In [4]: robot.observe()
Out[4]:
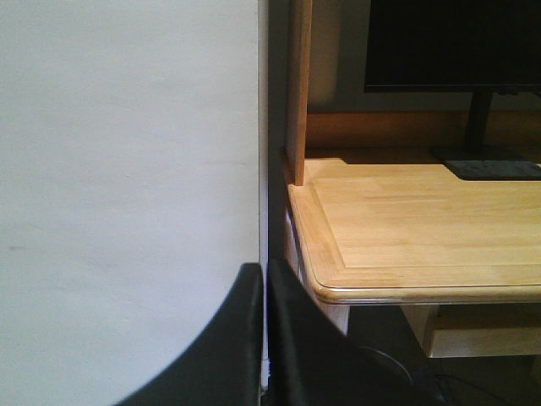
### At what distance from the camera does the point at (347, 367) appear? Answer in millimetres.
68 mm

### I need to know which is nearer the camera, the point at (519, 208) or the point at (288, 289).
the point at (288, 289)

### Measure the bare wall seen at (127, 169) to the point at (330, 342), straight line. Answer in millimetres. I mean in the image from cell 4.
693 mm

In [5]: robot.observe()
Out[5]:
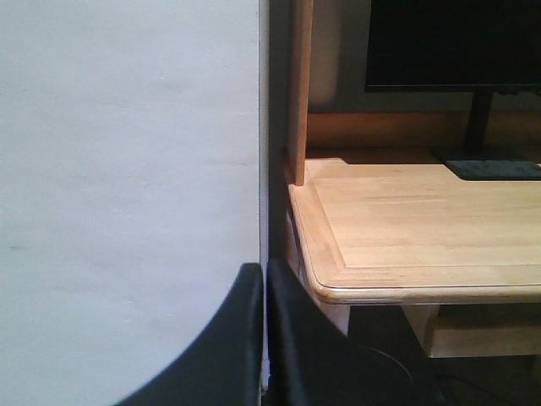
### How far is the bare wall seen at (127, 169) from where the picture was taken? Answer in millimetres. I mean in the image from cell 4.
723 mm

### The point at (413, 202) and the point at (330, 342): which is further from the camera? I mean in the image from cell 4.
the point at (413, 202)

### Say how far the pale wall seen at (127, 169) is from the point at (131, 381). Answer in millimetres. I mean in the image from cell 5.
485 mm

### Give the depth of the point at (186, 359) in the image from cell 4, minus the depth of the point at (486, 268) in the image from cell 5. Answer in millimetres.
-431 mm

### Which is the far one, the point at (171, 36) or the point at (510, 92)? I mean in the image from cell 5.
the point at (510, 92)

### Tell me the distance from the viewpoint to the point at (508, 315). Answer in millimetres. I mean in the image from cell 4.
498 mm

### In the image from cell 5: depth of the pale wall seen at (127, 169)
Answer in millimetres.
722 mm

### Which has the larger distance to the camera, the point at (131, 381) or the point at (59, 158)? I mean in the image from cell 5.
the point at (131, 381)

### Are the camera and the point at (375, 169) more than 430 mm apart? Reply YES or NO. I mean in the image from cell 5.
YES

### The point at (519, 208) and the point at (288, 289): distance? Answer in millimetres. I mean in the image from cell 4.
676 mm

